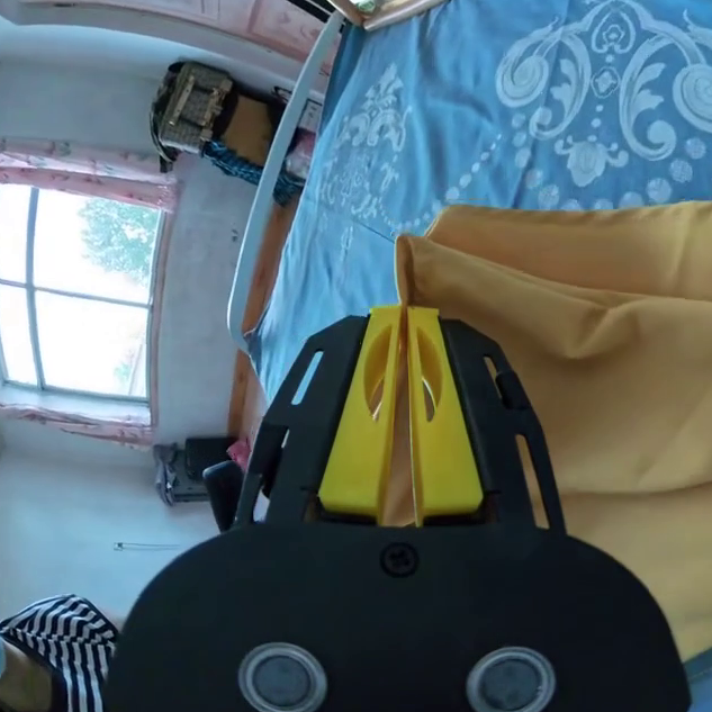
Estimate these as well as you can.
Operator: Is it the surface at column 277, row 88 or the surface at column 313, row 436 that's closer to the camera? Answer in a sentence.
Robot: For the surface at column 277, row 88 versus the surface at column 313, row 436, closer to the camera is the surface at column 313, row 436.
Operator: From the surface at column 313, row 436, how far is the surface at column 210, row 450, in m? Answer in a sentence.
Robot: A string stretched from the surface at column 313, row 436 to the surface at column 210, row 450 would measure 3.72 m.
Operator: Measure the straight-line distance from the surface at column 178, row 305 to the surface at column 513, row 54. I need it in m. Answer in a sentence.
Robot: The surface at column 178, row 305 and the surface at column 513, row 54 are 2.90 m apart.
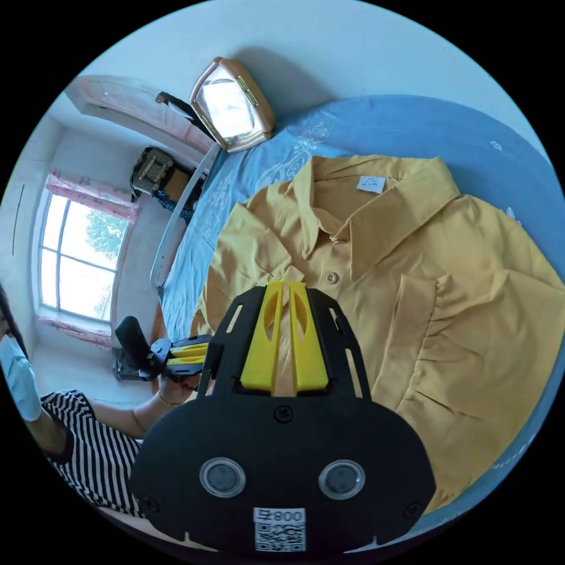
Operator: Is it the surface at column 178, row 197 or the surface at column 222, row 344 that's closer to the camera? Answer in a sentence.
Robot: For the surface at column 178, row 197 versus the surface at column 222, row 344, closer to the camera is the surface at column 222, row 344.
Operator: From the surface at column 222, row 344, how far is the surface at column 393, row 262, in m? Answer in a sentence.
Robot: A string stretched from the surface at column 222, row 344 to the surface at column 393, row 262 would measure 0.16 m.
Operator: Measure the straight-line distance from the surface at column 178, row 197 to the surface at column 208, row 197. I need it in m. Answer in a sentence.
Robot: The surface at column 178, row 197 and the surface at column 208, row 197 are 1.51 m apart.
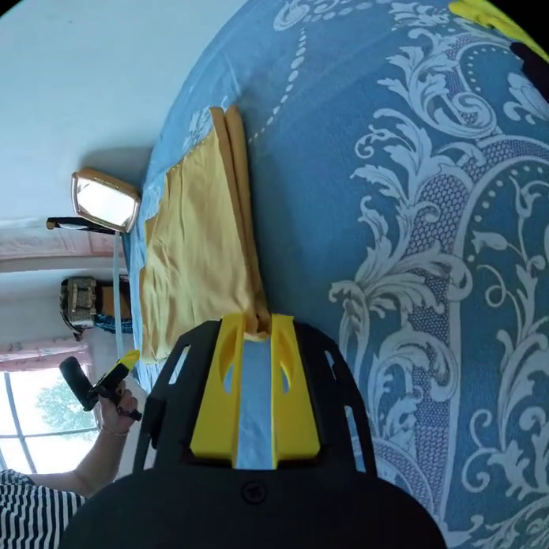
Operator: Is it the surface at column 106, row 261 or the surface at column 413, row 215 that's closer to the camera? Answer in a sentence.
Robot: For the surface at column 106, row 261 versus the surface at column 413, row 215, closer to the camera is the surface at column 413, row 215.
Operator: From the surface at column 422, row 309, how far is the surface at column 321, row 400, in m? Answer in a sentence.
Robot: A string stretched from the surface at column 422, row 309 to the surface at column 321, row 400 would measure 0.07 m.
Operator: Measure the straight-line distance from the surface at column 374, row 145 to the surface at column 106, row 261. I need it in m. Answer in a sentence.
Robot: The surface at column 374, row 145 and the surface at column 106, row 261 are 2.30 m apart.
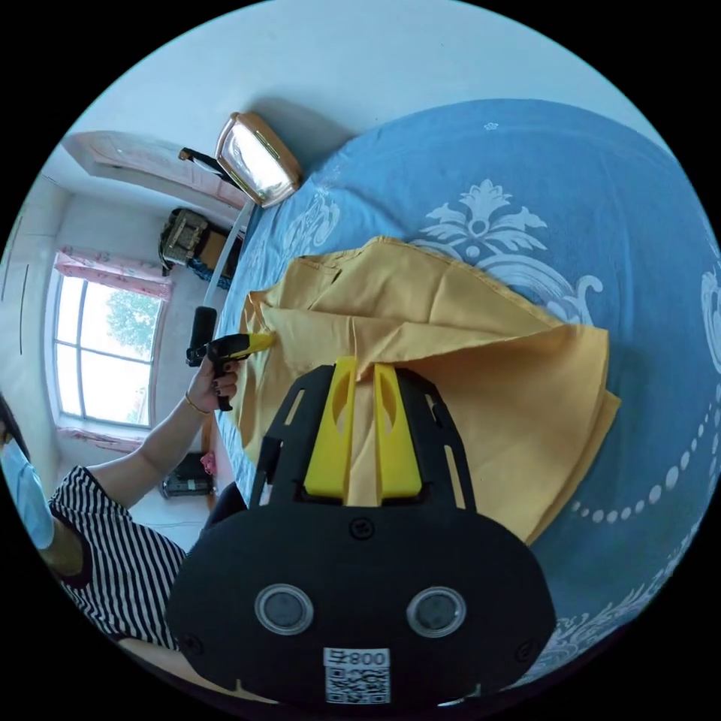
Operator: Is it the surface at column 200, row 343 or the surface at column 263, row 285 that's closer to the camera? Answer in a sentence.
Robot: For the surface at column 200, row 343 versus the surface at column 263, row 285, closer to the camera is the surface at column 200, row 343.
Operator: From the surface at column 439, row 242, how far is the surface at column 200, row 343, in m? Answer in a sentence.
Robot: A string stretched from the surface at column 439, row 242 to the surface at column 200, row 343 would measure 0.38 m.
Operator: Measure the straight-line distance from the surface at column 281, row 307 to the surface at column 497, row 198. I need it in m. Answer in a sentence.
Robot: The surface at column 281, row 307 and the surface at column 497, row 198 are 0.33 m apart.
